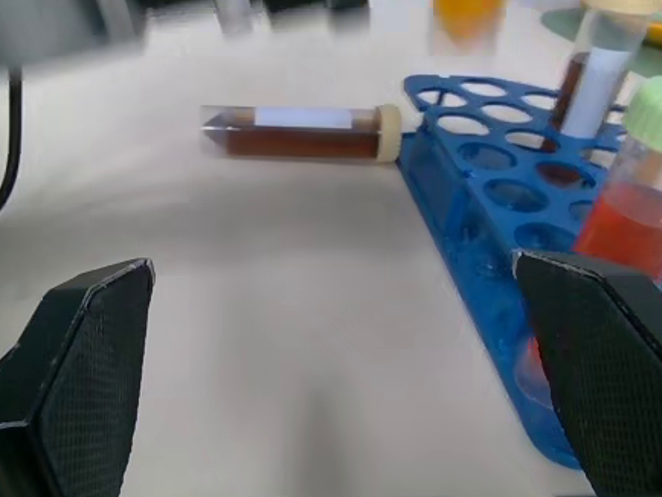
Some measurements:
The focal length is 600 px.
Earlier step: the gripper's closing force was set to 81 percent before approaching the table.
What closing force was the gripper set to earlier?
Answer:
81 percent
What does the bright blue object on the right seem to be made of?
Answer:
Molded plastic
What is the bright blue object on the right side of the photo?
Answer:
It is a rack for holding test tubes.
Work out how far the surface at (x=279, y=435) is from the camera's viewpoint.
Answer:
Approx. 0.200 metres.
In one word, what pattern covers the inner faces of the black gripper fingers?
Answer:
Crosshatched
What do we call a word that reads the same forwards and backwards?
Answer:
It is called a palindrome.
